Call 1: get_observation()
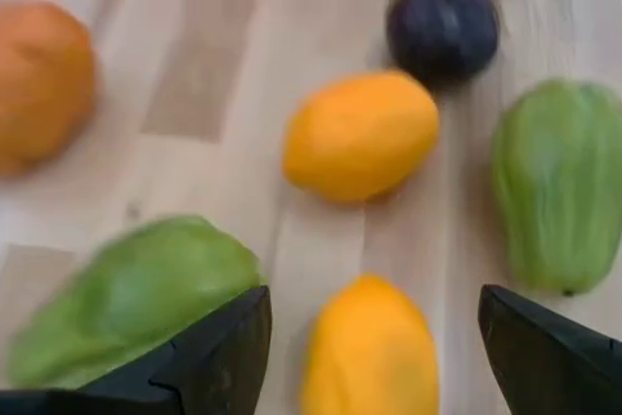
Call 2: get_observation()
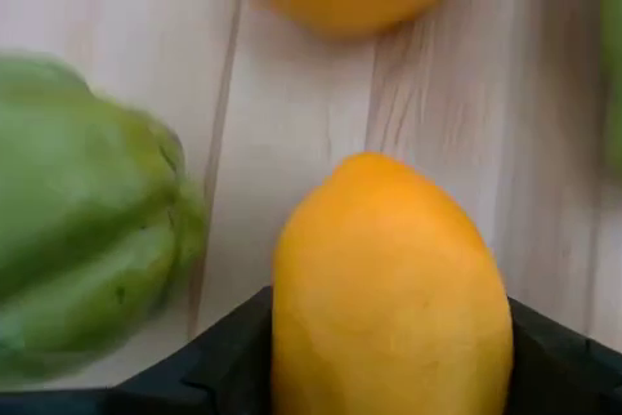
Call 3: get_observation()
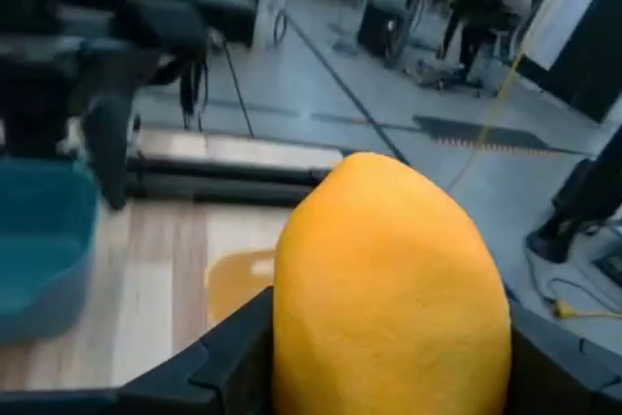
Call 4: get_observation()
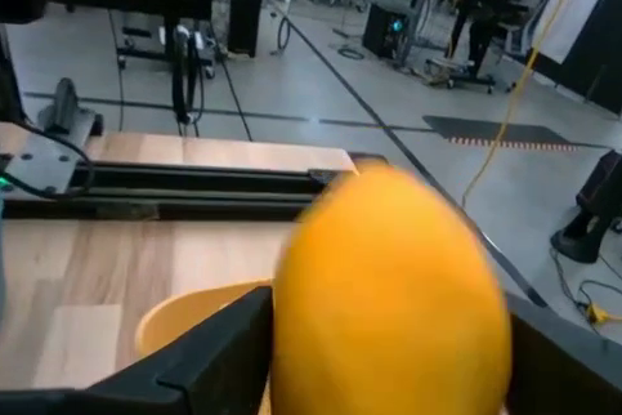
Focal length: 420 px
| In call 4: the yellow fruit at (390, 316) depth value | 8cm. |
